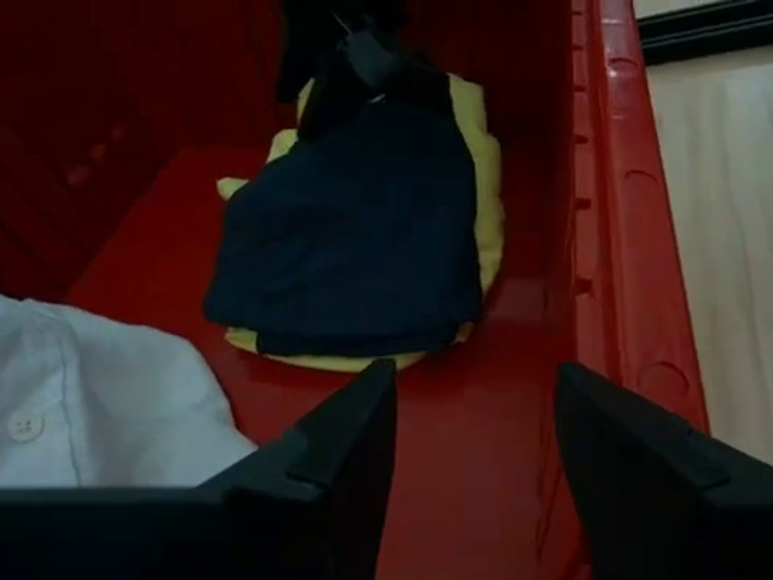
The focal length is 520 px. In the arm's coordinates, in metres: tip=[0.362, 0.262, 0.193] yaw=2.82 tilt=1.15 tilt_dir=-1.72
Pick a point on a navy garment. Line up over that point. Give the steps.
Navy garment: pixel (348, 263)
Spot straight below the gripper: below the image
Error right in the image ≈ -0.080 m
Error up in the image ≈ 0.124 m
Image right, in the arm's axes = (cos(yaw), sin(yaw)) = (cos(2.82), sin(2.82)) = (-0.949, 0.316)
Image up, in the arm's axes = (-sin(yaw), cos(yaw)) = (-0.316, -0.949)
Move = error right * image right + error up * image up = -0.080 * (-0.949, 0.316) + 0.124 * (-0.316, -0.949) = (0.037, -0.143) m
Target = tip + move = (0.362, 0.262) + (0.037, -0.143) = (0.399, 0.119) m
Length of the move = sqrt(0.037^2 + (-0.143)^2) = 0.148 m
Lined up already (within 0.02 m)? 0.148 >= 0.02, so no
